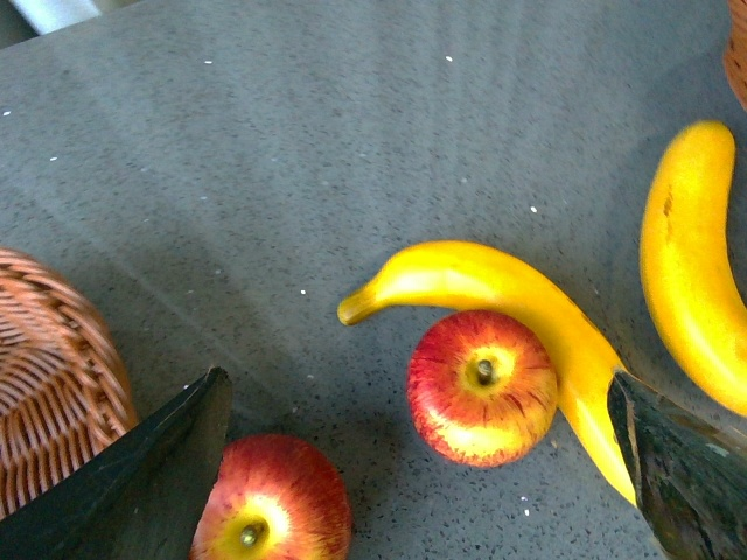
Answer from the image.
Query: Is nudging the banana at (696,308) to the left in the camera frame the way to close the gap between it and the gripper?
Result: yes
Query: If the photo were rotated 180 degrees, which side of the banana would the apple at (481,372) be on, right or left?
Result: right
